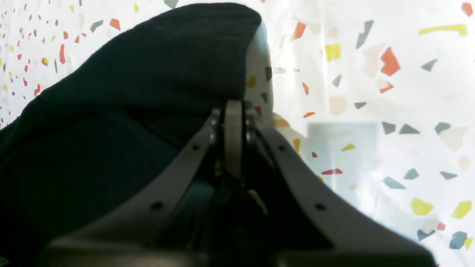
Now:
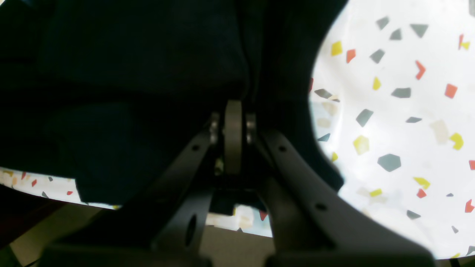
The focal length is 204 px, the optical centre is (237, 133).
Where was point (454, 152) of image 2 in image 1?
out of view
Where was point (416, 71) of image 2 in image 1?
out of view
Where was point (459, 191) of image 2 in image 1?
out of view
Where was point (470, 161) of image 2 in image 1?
out of view
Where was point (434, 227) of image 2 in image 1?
out of view
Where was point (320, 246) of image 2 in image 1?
on the gripper
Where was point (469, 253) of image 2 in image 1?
out of view
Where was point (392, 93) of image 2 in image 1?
out of view
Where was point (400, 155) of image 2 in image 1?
out of view
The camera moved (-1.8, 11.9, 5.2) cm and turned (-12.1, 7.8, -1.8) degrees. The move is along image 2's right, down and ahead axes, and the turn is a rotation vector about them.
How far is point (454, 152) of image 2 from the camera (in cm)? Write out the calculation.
Match in image 1: out of view, so can't triangulate
Depth ≈ 13.1 cm
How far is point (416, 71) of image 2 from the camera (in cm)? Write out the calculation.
Match in image 1: out of view, so can't triangulate
Depth ≈ 12.1 cm
